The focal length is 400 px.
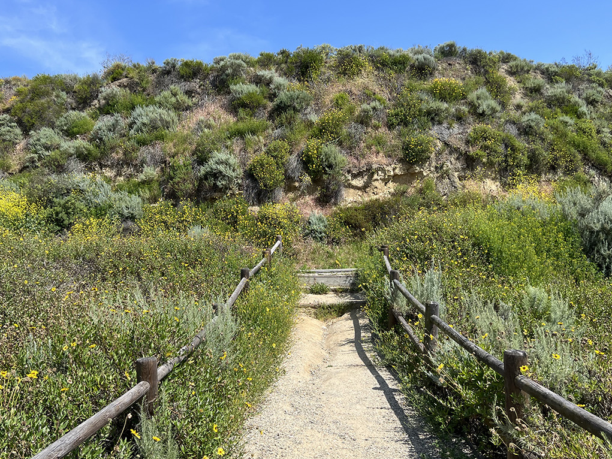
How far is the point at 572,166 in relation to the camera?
57.1 feet

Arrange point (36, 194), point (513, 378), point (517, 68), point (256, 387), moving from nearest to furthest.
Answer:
point (513, 378) → point (256, 387) → point (36, 194) → point (517, 68)

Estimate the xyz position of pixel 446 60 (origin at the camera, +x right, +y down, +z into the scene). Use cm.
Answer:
(755, -920, 2188)

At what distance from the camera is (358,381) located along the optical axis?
586 centimetres

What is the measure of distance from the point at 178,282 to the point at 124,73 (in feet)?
62.7

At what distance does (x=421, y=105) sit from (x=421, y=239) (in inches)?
411

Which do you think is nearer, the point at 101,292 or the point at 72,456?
the point at 72,456

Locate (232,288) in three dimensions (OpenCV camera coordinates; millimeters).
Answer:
(-1353, 1071, 7257)

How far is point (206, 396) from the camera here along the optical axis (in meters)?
3.63

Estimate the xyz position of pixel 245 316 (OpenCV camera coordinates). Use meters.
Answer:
(-0.96, 1.35, 6.22)

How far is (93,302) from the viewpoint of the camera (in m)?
4.37

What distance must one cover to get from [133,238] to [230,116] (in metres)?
10.6

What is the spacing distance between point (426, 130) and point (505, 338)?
47.2 feet

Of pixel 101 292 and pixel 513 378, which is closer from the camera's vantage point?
pixel 513 378

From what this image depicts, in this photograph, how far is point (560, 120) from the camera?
19039 millimetres

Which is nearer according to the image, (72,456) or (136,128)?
(72,456)

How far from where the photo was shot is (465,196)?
50.0ft

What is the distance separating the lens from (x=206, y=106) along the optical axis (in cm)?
1938

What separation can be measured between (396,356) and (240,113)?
581 inches

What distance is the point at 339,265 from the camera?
1217 cm

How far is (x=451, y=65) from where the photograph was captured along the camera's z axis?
21555 mm

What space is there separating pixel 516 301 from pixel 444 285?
4.21ft

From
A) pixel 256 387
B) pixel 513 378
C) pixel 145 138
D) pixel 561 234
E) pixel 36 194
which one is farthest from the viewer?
pixel 145 138
